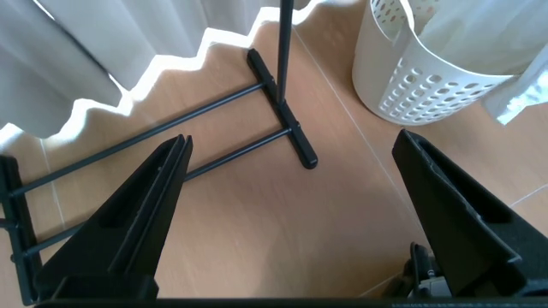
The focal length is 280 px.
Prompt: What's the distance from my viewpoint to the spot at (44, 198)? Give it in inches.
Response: I'd say 29.8 inches.

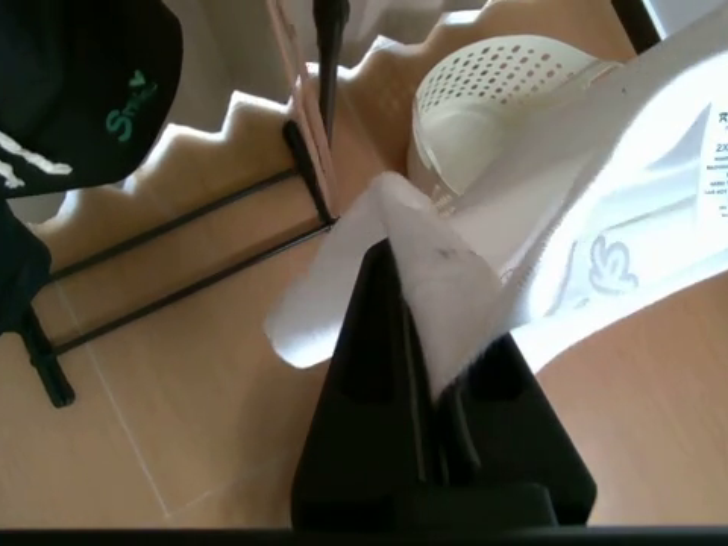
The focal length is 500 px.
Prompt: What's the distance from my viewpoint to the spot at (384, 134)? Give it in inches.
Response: I'd say 52.0 inches.

